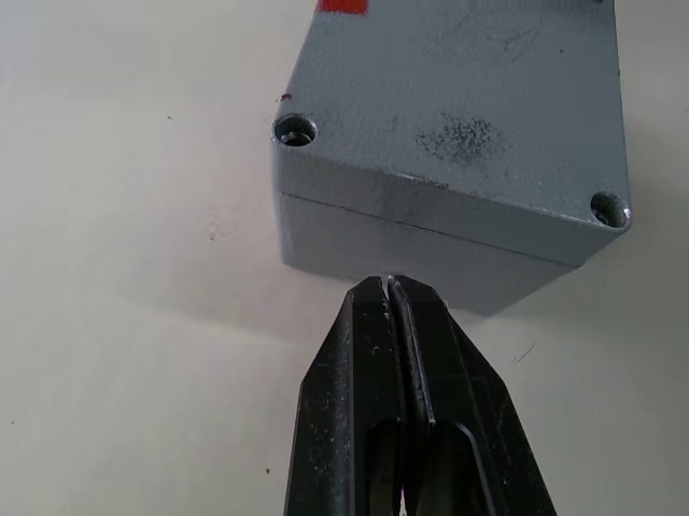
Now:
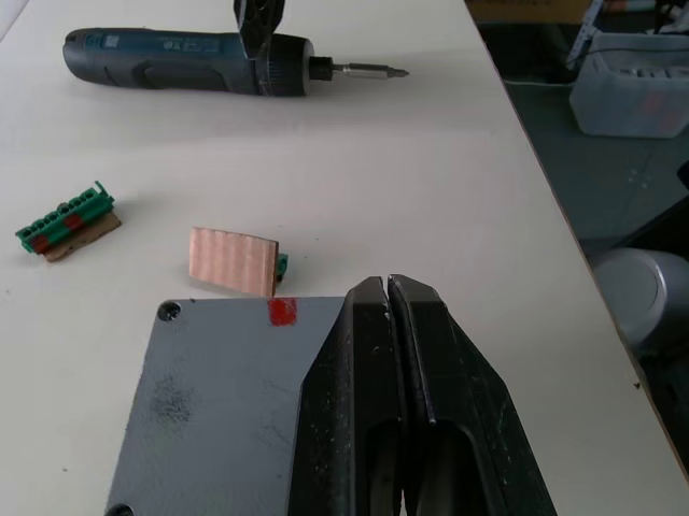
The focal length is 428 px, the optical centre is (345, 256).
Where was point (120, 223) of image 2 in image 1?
out of view
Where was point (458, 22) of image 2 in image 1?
out of view
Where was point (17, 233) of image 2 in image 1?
out of view
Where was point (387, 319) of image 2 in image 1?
on the gripper
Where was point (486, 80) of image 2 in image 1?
out of view
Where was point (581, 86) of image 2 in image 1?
out of view
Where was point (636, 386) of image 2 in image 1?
out of view
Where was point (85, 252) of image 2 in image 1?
out of view
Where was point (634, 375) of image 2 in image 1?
out of view
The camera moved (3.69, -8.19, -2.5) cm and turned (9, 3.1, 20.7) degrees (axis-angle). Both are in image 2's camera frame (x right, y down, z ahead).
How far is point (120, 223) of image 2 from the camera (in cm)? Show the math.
In image 1: out of view, so can't triangulate
Estimated depth ≈ 23.9 cm
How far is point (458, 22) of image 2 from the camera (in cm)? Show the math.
In image 1: out of view, so can't triangulate
Estimated depth ≈ 36.4 cm
